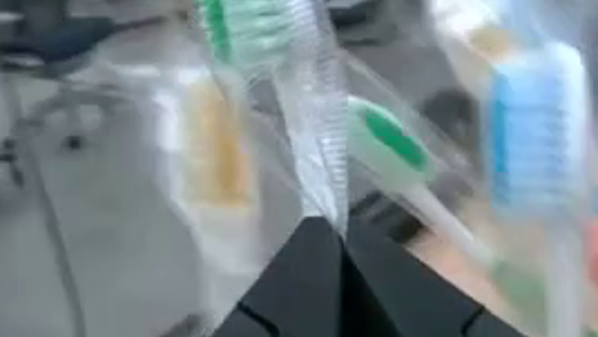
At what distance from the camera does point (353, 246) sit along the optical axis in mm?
96

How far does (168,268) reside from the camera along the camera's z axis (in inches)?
84.35

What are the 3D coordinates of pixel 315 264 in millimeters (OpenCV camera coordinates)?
(2, 12, 89)

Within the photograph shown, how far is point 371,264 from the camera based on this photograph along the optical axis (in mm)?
90

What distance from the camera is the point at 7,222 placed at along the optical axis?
8.651 ft

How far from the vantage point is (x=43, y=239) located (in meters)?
2.451

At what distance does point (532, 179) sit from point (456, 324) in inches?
2.48

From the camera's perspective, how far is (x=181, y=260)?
2.172 metres

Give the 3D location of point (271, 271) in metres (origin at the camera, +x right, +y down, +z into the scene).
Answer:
(-0.003, 0.012, 0.086)

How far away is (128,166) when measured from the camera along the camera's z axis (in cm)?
299.6

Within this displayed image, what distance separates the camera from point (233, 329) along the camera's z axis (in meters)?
0.072

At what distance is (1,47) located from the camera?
3180 mm

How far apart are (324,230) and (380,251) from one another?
0.011 metres

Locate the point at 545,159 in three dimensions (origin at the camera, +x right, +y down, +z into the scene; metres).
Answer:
(0.043, -0.002, 0.129)
